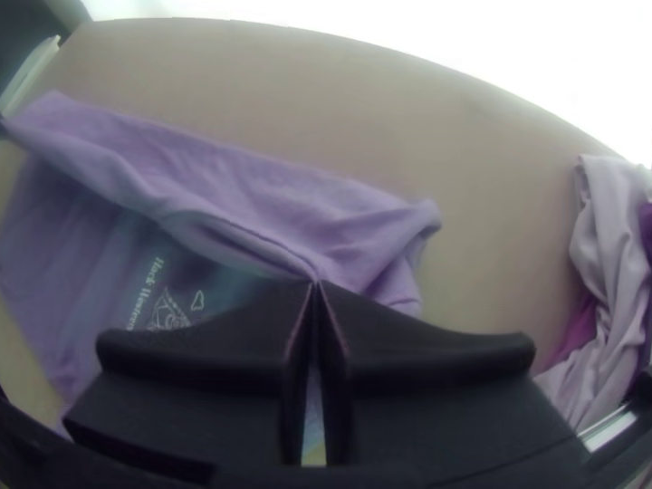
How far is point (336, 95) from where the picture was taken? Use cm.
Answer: Roughly 25.6 cm.
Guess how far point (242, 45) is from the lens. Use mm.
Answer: About 294 mm from the camera.
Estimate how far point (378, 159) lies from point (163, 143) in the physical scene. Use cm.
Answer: I'd say 17.6 cm.
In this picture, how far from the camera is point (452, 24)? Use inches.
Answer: Somewhere near 10.4 in.
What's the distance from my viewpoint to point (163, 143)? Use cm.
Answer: Maybe 22.0 cm.
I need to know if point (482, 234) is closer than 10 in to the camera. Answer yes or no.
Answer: Yes
